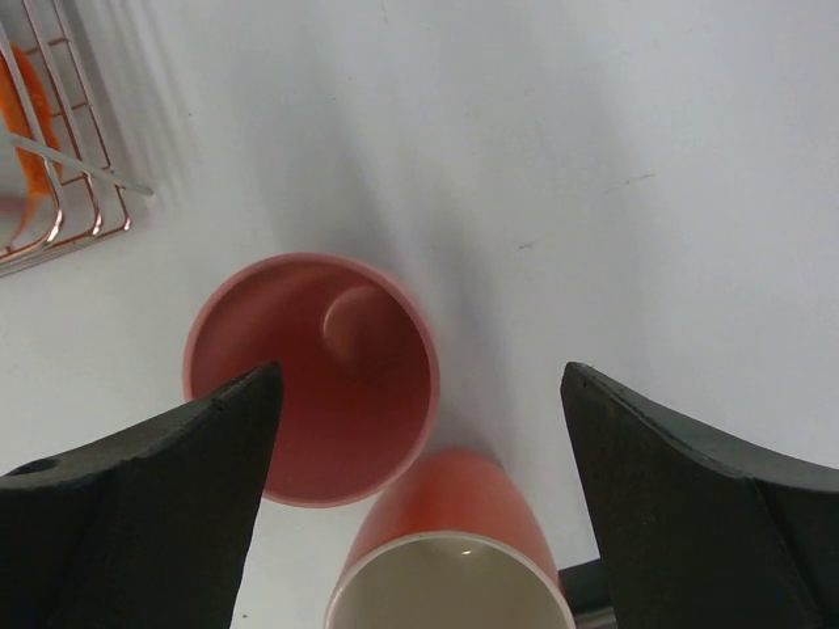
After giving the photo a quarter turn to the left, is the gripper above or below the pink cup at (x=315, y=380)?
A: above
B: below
A
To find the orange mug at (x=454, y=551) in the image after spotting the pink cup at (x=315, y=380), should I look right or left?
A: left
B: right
B
